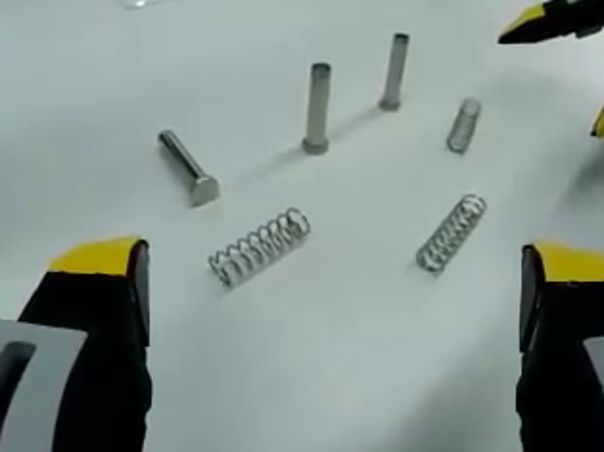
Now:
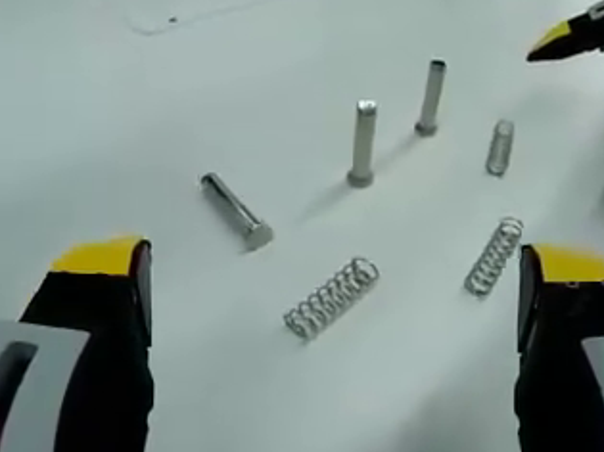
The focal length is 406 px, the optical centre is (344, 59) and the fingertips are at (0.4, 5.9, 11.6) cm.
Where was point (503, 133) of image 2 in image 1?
[469, 112]
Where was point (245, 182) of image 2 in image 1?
[201, 143]
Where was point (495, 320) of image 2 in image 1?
[451, 302]
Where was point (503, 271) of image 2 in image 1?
[460, 250]
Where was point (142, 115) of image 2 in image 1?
[116, 81]
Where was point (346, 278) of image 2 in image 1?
[278, 228]
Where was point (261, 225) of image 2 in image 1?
[208, 179]
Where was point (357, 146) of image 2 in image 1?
[312, 111]
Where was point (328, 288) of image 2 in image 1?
[258, 235]
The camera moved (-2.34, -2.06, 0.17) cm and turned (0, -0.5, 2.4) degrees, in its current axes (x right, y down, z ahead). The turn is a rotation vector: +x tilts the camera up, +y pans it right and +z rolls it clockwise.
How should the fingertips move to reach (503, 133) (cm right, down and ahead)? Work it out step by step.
Match in image 1: (469, 112)
Lens distortion: too large to triangulate
Estimated depth ≈ 28.7 cm
Right of the camera ≈ 12.0 cm
Down from the camera ≈ 5.6 cm
Offset = (right, down, depth) - fingertips = (12.0, 5.6, 28.7) - (0.4, 5.9, 11.6) = (11.6, -0.3, 17.1) cm
Between the fingers? no
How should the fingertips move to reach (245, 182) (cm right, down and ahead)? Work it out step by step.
Match in image 1: (201, 143)
Lens distortion: too large to triangulate
Estimated depth ≈ 24.4 cm
Right of the camera ≈ -6.3 cm
Down from the camera ≈ 7.8 cm
Offset = (right, down, depth) - fingertips = (-6.3, 7.8, 24.4) - (0.4, 5.9, 11.6) = (-6.7, 1.9, 12.8) cm
Between the fingers? no
